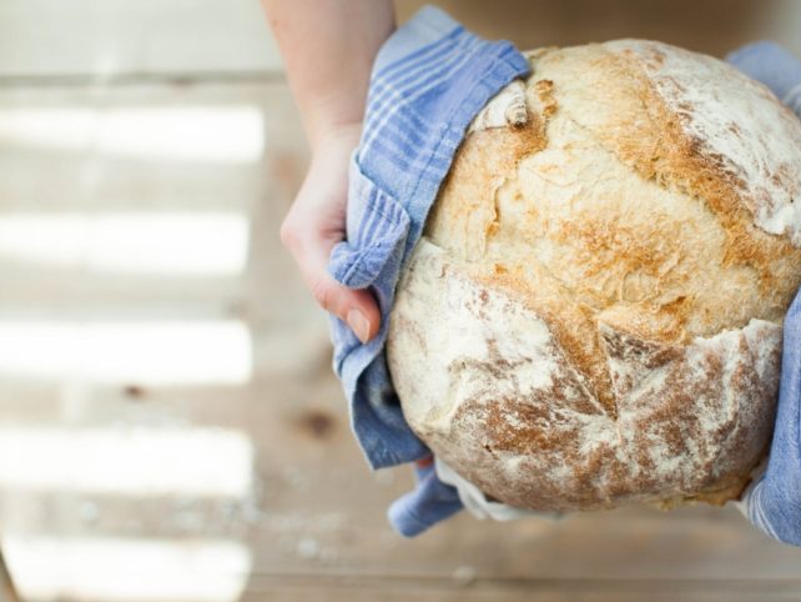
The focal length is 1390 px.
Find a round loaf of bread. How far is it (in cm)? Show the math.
Pixel: (611, 280)
Endpoints: (507, 501), (713, 59)
Size in the image = √((713 − 507)² + (501 − 59)²) = 488 px
Actual size ≈ 24.0 cm
Depth = focal length × actual size ÷ size in the image = 1390 × 24.0 ÷ 488 = 68.4 cm
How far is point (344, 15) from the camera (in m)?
0.78
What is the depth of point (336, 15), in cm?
77.6
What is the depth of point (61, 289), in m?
0.99
